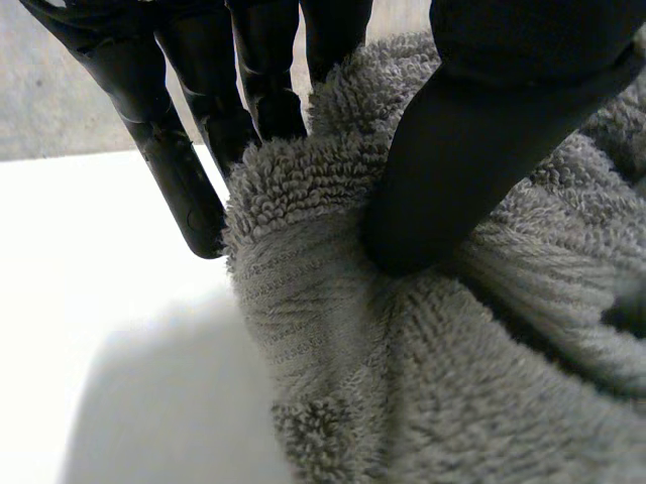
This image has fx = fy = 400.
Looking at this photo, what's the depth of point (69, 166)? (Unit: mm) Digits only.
520

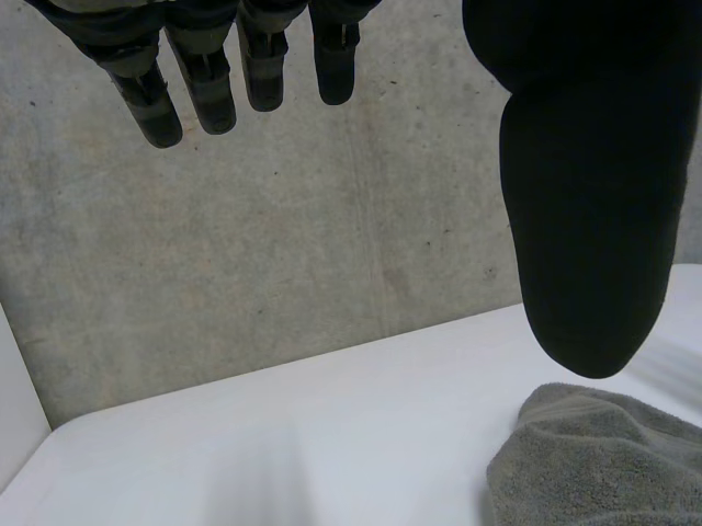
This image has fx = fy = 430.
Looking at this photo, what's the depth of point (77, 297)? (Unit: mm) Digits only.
654

